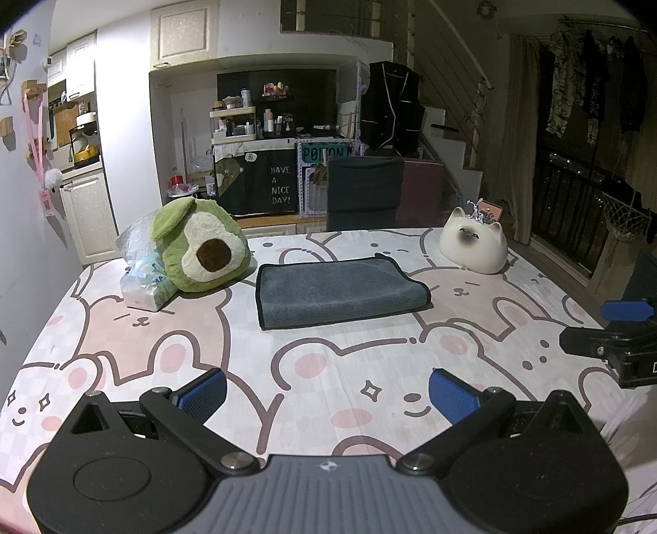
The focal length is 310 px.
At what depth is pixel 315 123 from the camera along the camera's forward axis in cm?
220.0

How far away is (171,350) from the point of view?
430 mm

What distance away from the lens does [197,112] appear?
196.8 centimetres

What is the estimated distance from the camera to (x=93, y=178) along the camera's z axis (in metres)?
1.651

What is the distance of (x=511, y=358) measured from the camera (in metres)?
0.425

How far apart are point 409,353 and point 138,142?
85.59 inches

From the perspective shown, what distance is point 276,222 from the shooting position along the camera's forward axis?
2.236 meters

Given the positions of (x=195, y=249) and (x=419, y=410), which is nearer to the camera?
(x=419, y=410)

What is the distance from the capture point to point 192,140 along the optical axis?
2099 millimetres

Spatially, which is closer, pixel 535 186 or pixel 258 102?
pixel 258 102

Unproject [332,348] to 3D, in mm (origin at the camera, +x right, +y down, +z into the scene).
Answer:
(7, 72, 449)

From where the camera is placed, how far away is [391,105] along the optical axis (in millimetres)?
1795

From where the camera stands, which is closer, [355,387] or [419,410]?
[419,410]

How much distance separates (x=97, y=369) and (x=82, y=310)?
21.2cm

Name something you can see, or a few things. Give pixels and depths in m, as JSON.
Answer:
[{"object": "white ceramic cat", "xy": [474, 247], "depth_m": 0.620}, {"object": "plastic tissue pack", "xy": [142, 284], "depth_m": 0.477}, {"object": "dark chair", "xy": [364, 193], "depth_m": 1.357}, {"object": "grey towel", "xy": [337, 290], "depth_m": 0.558}, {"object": "avocado plush", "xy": [201, 249], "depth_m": 0.525}, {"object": "cartoon-bunny cloth", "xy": [329, 370], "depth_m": 0.415}]

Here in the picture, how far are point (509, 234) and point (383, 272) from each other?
279.3 cm

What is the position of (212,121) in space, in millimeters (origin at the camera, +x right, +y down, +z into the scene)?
(-831, -1292, 1843)

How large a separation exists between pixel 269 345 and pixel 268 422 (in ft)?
0.441
